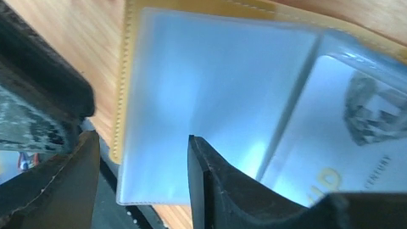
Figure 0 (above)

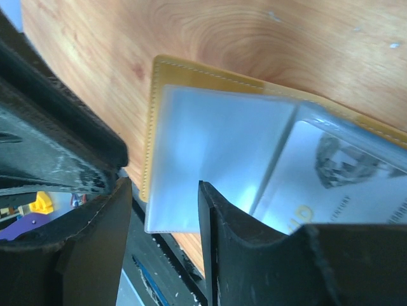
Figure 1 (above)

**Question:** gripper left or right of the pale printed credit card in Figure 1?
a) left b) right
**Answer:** a

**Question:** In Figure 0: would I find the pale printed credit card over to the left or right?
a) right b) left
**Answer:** a

